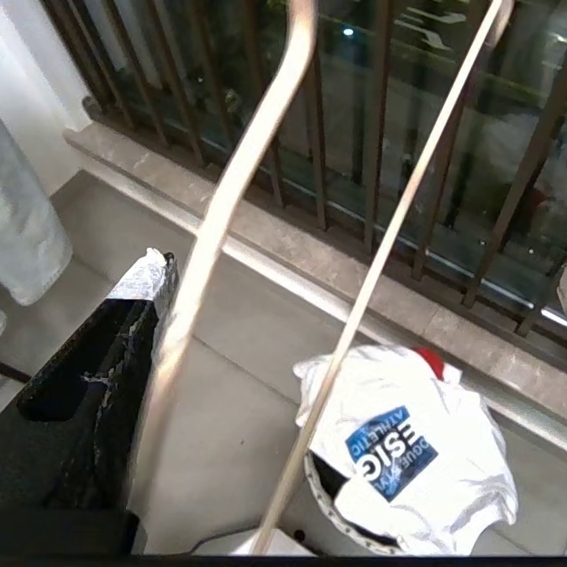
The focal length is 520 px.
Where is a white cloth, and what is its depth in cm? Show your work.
Pixel: (407, 434)
Edges: (379, 533), (458, 386)
Span in pixels = sqrt((458 - 379)^2 + (533 - 386)^2) = 167 px
Real span ≈ 30.6 cm
Depth = focal length * real span / span in pixels = 520 * 30.6 / 167 = 95.3 cm
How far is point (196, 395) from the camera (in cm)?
141.4
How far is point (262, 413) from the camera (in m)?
1.376
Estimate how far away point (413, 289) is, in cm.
119.5
